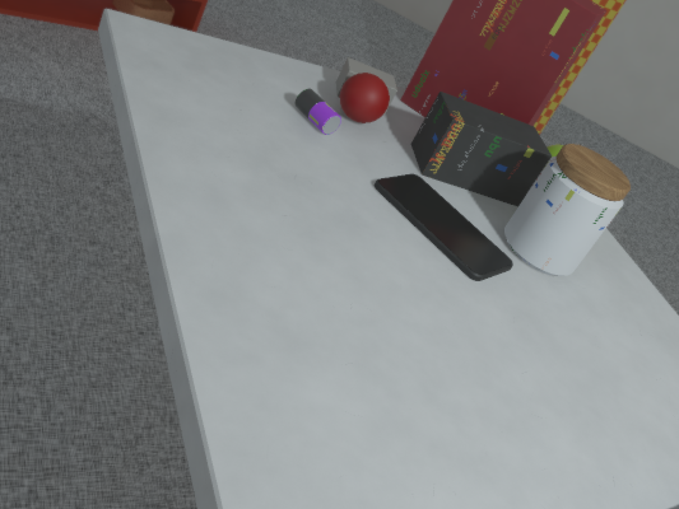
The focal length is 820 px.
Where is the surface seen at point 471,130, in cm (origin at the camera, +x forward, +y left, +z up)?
(87.0, -14.3, 13.4)

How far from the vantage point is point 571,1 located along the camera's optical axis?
901 mm

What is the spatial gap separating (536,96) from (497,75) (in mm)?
54

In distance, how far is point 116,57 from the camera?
0.82 meters

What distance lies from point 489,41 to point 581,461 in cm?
53.0

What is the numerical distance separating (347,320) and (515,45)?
470 millimetres

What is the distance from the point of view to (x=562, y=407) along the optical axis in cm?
67.3

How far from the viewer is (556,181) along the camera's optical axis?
799mm

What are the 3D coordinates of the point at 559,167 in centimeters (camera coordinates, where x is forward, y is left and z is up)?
(80.2, -21.9, 8.7)

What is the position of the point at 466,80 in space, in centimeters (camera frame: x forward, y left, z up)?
(99.0, -15.6, 21.3)

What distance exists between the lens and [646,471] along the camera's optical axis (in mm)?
654

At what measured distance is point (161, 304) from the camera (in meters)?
0.60

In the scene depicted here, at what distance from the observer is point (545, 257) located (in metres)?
0.83

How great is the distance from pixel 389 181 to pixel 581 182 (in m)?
0.19

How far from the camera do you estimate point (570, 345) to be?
75.4 cm

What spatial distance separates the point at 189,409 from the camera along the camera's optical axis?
1.720ft
